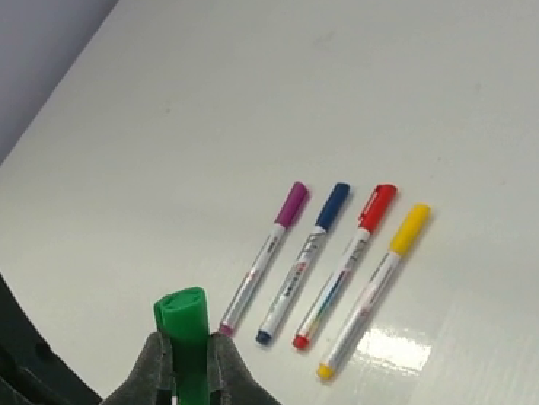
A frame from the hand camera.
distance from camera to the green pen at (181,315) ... 140 mm
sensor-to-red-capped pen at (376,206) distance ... 419 mm
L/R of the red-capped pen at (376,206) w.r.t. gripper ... right
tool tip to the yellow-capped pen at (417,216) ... 302 mm
